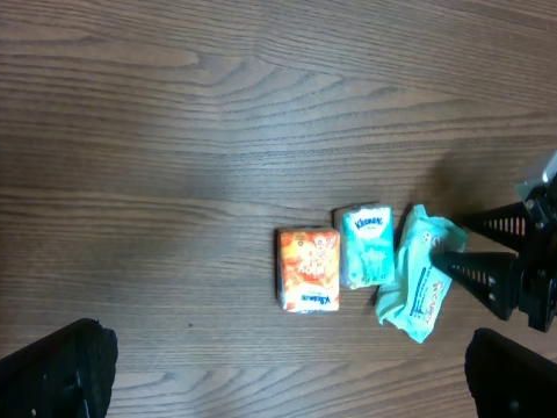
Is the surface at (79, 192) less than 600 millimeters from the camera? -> yep
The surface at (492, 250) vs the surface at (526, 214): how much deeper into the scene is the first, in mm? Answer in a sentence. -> The surface at (492, 250) is farther by 77 millimeters.
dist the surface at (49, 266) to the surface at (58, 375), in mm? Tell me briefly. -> Best guess: 272 millimeters.
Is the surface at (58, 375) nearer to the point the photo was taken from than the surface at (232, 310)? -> yep
